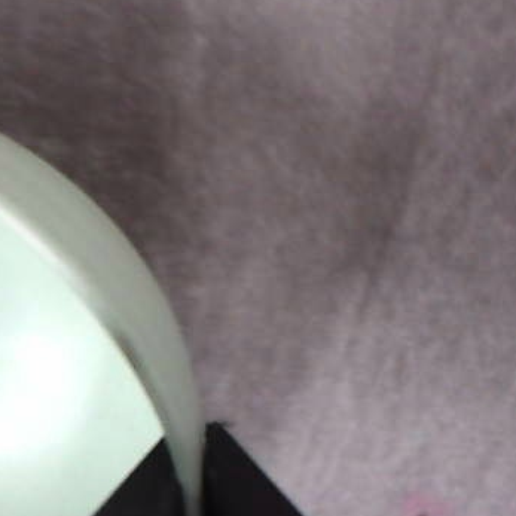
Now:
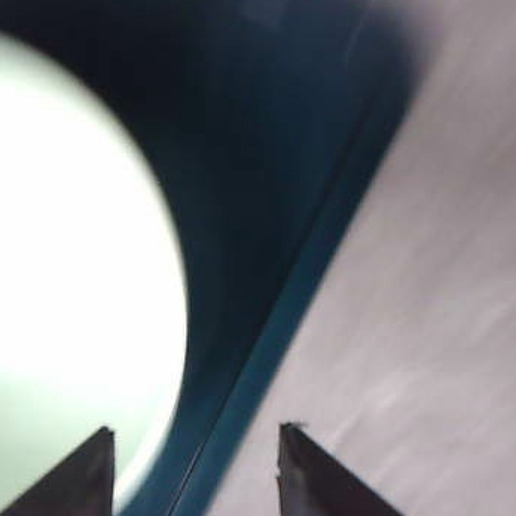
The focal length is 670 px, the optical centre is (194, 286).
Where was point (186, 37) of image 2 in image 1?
out of view
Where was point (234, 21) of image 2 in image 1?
out of view
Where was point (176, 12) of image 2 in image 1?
out of view
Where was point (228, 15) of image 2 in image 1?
out of view
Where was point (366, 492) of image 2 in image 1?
on the gripper
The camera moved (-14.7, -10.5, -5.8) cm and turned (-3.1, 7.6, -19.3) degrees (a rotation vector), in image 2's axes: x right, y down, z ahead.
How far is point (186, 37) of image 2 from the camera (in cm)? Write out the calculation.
Match in image 1: out of view, so can't triangulate
Depth ≈ 21.5 cm
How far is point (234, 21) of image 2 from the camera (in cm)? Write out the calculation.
Match in image 1: out of view, so can't triangulate
Depth ≈ 21.2 cm
